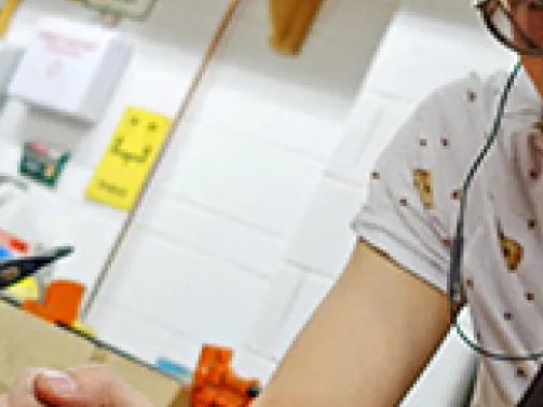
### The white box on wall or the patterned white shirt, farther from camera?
white box on wall

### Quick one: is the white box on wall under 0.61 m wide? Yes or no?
yes

